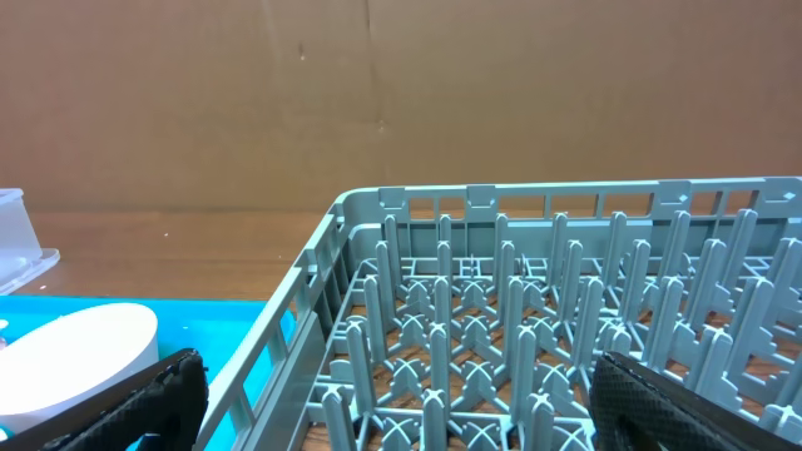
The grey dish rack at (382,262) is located twenty-six centimetres from the end effector's fingertips.
